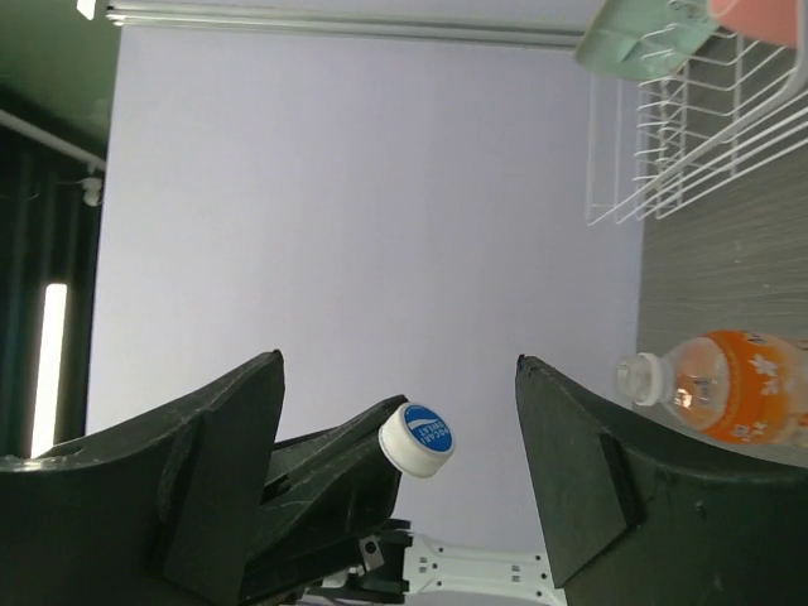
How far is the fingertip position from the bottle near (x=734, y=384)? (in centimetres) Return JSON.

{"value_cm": 21.0}

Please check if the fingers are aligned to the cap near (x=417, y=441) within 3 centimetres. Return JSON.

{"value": false}

